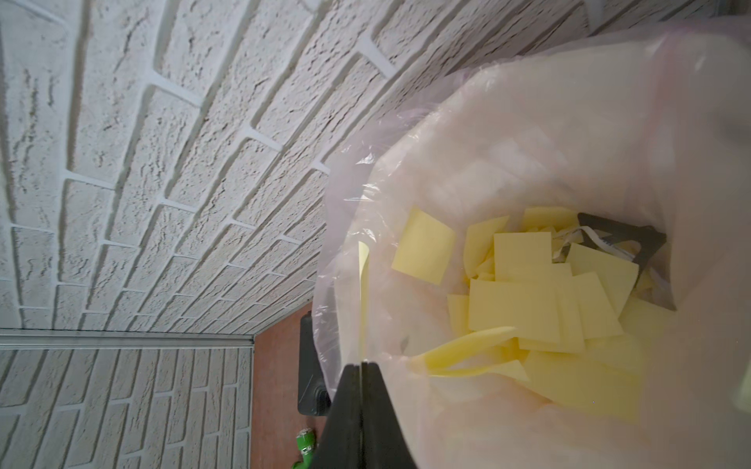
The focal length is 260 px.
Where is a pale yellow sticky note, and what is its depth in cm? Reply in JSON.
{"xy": [426, 243], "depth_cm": 23.0}
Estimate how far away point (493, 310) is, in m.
0.256
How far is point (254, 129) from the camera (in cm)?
29.6
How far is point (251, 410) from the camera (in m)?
0.874
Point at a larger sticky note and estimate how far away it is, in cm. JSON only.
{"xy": [481, 231], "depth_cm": 27.0}
